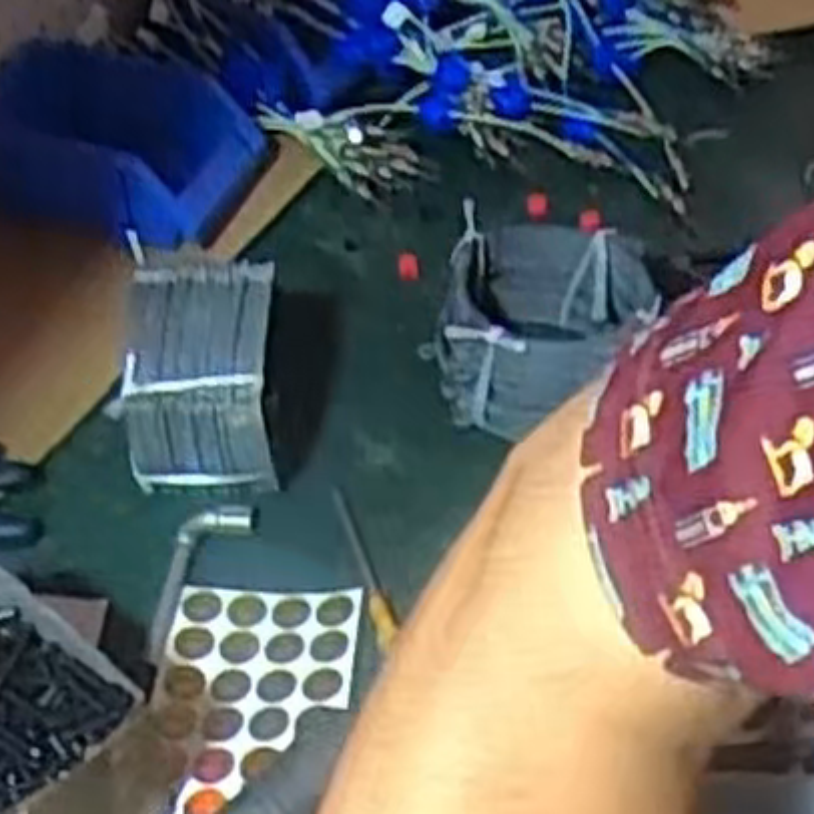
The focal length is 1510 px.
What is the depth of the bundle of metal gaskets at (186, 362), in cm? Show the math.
Opposite edges: (191, 261), (191, 488)
Real span ≈ 12.8 cm
Span in the image = 488 - 261 = 227 px
Depth = focal length · real span / span in the image = 1510 · 12.8 / 227 = 85.1 cm
